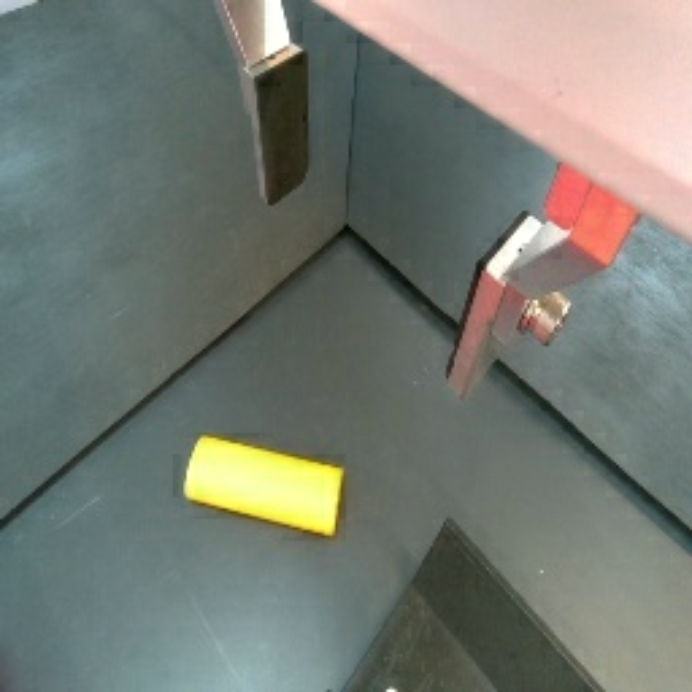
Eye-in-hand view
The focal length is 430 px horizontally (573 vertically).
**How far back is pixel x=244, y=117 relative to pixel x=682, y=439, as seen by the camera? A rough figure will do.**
7 cm

